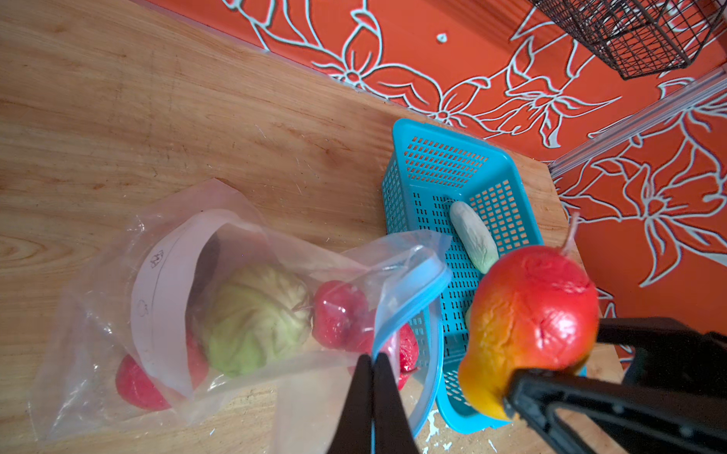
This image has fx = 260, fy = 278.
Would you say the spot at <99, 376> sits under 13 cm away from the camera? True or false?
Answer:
false
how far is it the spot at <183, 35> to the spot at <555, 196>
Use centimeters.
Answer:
I'd say 89 cm.
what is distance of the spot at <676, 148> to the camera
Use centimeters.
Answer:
It's about 57 cm away.
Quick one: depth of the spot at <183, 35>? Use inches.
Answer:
Somewhere near 15 in.
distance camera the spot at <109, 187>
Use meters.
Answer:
The camera is 0.28 m from the spot at <109, 187>.
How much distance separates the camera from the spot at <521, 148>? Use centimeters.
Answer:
73 cm.
